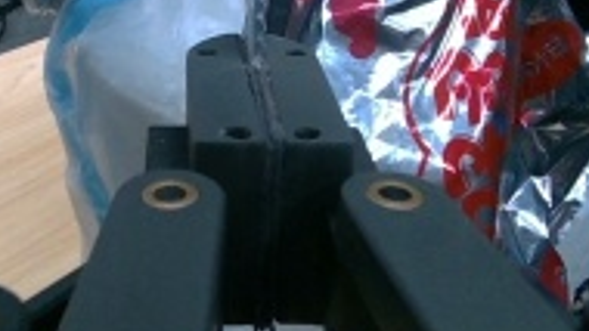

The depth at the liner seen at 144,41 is 24 centimeters.
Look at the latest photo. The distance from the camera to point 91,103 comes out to 21 centimeters.
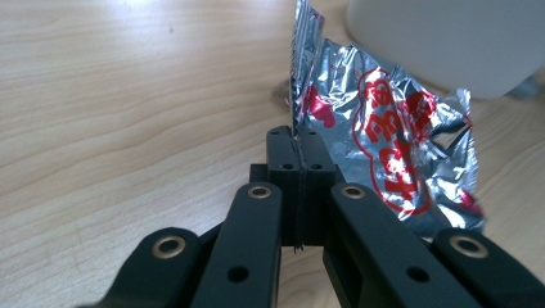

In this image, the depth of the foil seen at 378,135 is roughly 16 centimeters.
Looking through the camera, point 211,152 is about 17 centimeters away.
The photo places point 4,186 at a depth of 13 centimeters.
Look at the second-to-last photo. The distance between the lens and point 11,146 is 52 centimeters.
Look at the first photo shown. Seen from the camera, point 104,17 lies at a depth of 23 centimeters.
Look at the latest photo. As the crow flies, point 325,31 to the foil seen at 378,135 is 16 centimeters.
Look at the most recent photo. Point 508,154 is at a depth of 23 centimeters.
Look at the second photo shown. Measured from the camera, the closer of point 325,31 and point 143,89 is point 143,89.
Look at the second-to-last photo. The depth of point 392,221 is 8 centimeters.
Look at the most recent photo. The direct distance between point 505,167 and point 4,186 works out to 32 centimeters.
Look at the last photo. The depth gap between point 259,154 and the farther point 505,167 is 5 centimeters.
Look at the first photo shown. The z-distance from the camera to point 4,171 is 49 centimeters.
